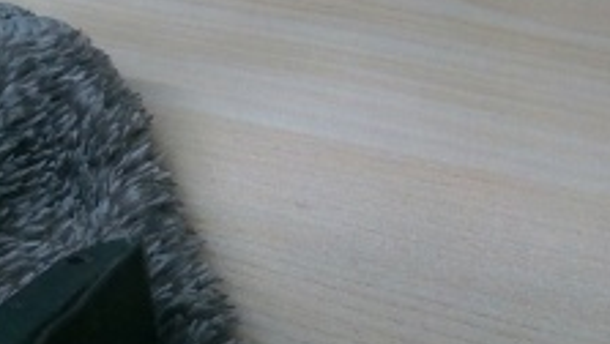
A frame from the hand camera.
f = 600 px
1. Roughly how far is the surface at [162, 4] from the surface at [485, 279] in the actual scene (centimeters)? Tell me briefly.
The distance is about 11.9 cm.
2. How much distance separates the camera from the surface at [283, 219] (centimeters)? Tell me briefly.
Approximately 12.4 cm.
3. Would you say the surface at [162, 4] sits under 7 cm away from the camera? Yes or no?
no
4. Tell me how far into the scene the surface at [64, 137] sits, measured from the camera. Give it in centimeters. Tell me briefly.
Somewhere near 12.2 cm.
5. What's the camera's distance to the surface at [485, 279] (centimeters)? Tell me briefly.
I'd estimate 10.7 cm.
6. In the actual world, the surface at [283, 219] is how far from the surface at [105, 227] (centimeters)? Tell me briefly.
Just about 3.5 cm.
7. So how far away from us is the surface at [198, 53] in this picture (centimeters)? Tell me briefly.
It's 15.9 cm away.
